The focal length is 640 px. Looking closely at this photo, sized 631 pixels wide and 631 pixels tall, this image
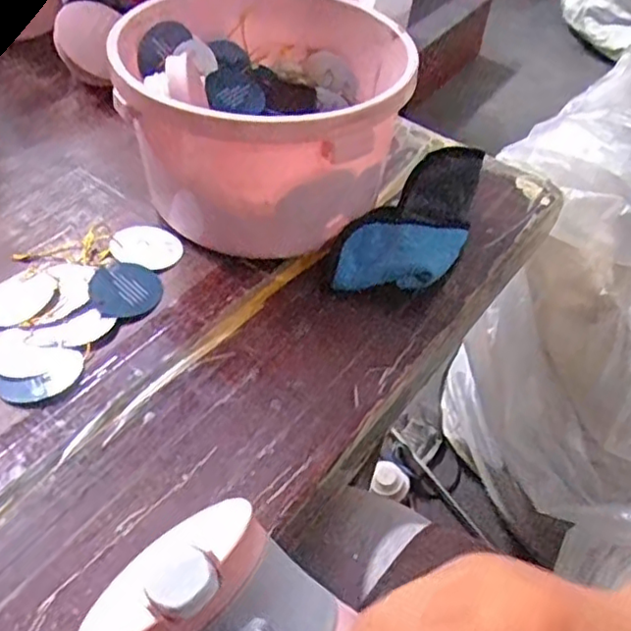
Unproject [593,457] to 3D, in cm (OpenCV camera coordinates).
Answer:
(30.0, 15.4, 68.2)

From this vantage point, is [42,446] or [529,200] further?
[529,200]

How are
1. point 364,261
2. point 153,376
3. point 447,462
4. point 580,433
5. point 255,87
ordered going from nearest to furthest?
point 153,376 < point 364,261 < point 255,87 < point 580,433 < point 447,462

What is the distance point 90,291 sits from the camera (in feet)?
1.52

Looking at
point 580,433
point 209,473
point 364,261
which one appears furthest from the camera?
point 580,433

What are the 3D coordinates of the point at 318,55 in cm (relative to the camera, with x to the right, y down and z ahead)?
(0.3, -23.1, 57.1)

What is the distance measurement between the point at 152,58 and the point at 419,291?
0.922ft

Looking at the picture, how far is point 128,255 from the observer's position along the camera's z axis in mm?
497

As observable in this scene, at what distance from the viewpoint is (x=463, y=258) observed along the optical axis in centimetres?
51.9

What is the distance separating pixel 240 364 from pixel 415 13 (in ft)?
5.58

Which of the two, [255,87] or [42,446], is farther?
[255,87]

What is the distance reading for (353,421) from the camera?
1.361 feet

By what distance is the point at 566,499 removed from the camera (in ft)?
2.01

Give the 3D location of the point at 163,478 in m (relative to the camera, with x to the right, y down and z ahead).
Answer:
(-0.089, 0.096, 0.376)

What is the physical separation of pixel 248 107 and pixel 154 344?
223 mm

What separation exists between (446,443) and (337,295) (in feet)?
2.60

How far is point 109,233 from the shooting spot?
0.51m

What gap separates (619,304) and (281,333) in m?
0.37

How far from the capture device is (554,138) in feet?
2.18

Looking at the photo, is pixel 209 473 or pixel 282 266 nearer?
pixel 209 473

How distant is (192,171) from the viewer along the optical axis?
0.45 meters

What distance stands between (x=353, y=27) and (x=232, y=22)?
0.11m

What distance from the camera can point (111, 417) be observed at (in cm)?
40.3
